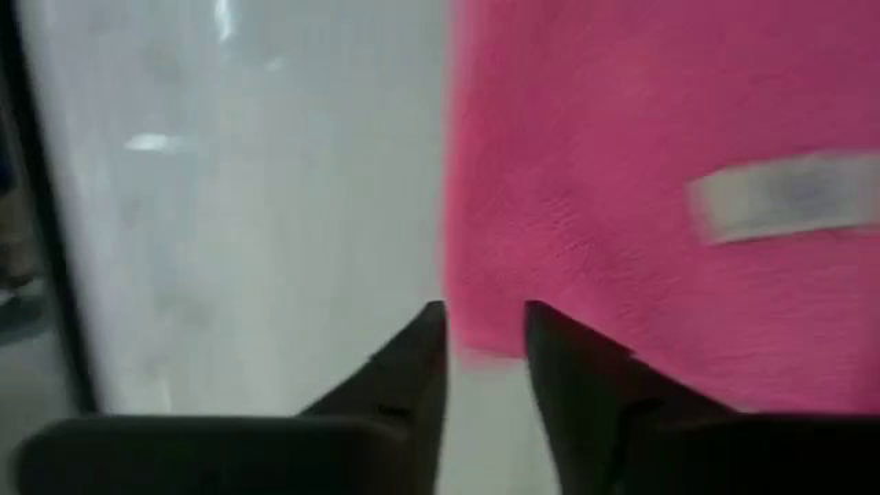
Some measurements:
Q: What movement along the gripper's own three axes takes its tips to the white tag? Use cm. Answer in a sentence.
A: I can touch the white tag with my fingertips by moving 9.2 cm right, 2.9 cm up and 2.6 cm forward.
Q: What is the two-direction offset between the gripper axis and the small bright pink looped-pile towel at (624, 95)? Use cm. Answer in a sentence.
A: The end effector points straight at the small bright pink looped-pile towel after shifting 4.7 cm right and 5.4 cm up.
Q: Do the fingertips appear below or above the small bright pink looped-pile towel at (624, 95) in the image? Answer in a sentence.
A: In the image, the fingertips are below the small bright pink looped-pile towel at (624, 95).
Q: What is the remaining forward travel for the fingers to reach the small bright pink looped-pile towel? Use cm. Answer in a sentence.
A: Projected onto the approach axis, the distance from the fingertips to the small bright pink looped-pile towel comes to 5.1 cm.
